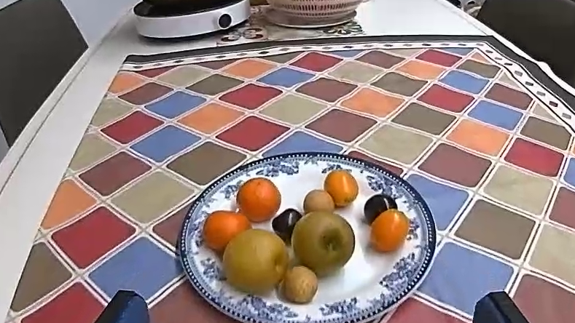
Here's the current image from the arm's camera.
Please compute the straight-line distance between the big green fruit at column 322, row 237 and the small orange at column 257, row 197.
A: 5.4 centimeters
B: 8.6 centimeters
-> B
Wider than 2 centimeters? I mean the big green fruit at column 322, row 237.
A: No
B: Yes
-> B
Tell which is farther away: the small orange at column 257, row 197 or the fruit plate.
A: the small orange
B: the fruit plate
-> A
